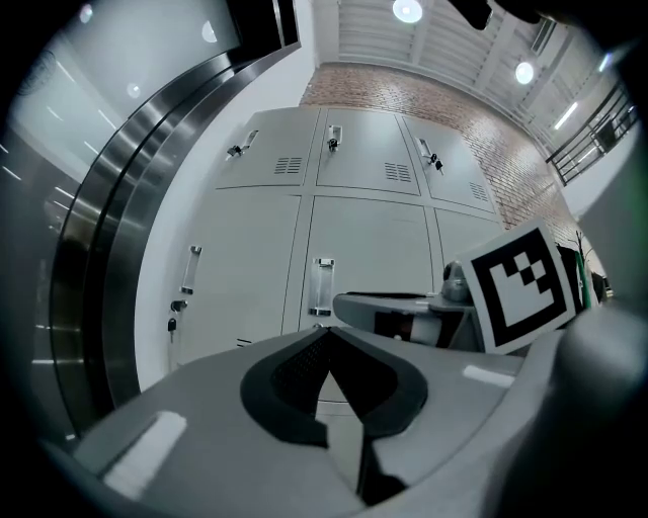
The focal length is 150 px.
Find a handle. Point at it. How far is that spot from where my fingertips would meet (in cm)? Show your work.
Where the fingertips would meet: pixel (335, 327), depth ≈ 11.0 cm
Handle: pixel (320, 297), depth ≈ 27.1 cm
Ahead = object depth - fingertip depth = 27.1 - 11.0 = 16.1 cm
Right of the fingertips ≈ -1.6 cm
Down from the fingertips ≈ 2.1 cm
Total distance = √(ahead² + right² + down²) = √(16.1² + (-1.6)² + 2.1²) = 16.3 cm
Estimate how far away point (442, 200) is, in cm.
32.4
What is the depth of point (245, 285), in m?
0.278
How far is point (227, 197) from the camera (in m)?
0.340
